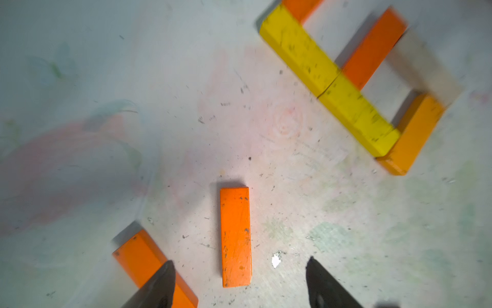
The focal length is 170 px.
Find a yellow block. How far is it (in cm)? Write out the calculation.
Pixel: (282, 32)
Opposite edges: (268, 15), (329, 85)
Size in pixels = √((329 - 268)² + (85 - 15)²) = 93 px
Physical size ≈ 8.6 cm
Depth = focal length × physical size / size in pixels = 170 × 8.6 / 93 = 15.7 cm
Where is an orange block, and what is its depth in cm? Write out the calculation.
Pixel: (368, 57)
Opposite edges: (364, 39), (386, 56)
Size in pixels = √((386 - 364)² + (56 - 39)²) = 28 px
Physical size ≈ 2.8 cm
Depth = focal length × physical size / size in pixels = 170 × 2.8 / 28 = 17.0 cm
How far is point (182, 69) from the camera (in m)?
0.172
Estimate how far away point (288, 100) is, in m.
0.181
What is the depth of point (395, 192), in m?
0.192
